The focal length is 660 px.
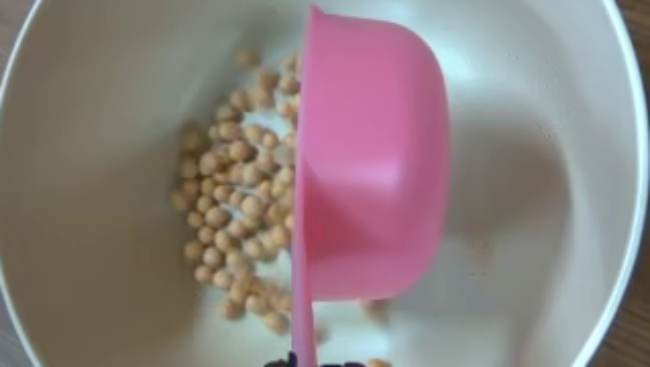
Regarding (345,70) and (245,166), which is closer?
(345,70)

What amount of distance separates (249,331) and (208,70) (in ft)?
0.292

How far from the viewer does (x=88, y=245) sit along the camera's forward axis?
204mm

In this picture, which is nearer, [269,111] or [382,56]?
[382,56]

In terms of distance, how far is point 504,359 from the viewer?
16.7 cm

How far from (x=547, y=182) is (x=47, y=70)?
0.147m

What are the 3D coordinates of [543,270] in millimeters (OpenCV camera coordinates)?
(58, 23, 178)

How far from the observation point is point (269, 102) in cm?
22.6

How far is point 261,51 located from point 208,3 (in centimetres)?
2.5

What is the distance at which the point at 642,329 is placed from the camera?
22.1cm

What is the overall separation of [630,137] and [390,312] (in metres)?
0.102

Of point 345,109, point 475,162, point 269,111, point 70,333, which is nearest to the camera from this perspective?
point 345,109

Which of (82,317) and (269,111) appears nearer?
(82,317)

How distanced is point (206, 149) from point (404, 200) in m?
0.107

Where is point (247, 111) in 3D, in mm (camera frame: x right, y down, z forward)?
(-27, -25, 229)

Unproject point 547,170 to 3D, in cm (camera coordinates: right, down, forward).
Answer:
(6.3, -0.4, 18.8)

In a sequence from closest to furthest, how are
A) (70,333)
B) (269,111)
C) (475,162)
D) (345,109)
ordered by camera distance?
(345,109), (70,333), (475,162), (269,111)

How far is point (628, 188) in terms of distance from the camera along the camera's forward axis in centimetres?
13.4

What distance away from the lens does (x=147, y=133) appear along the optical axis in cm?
22.2

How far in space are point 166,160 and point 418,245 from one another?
112 millimetres

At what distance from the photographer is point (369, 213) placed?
0.140 metres

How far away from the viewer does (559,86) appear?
17.4cm

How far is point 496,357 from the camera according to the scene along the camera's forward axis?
0.563 feet
